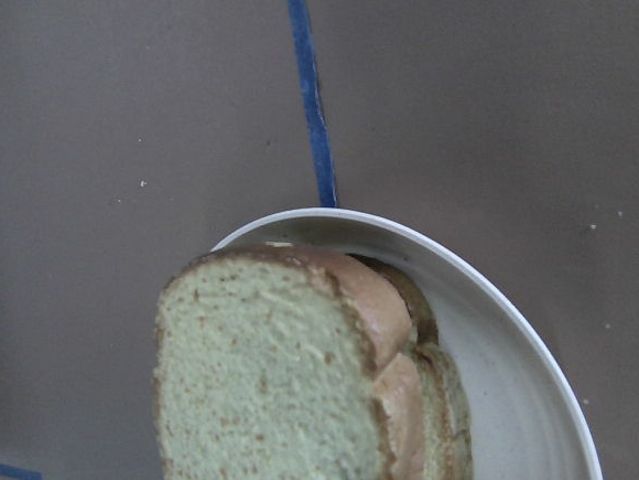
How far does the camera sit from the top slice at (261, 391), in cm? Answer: 15.0 centimetres
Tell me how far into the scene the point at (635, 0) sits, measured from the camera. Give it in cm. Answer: 15.7 centimetres
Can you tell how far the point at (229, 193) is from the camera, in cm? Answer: 26.0 centimetres
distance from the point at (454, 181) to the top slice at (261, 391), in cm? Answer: 10.6 centimetres
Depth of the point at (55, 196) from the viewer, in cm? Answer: 35.0 centimetres
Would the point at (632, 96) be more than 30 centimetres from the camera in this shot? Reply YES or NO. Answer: NO
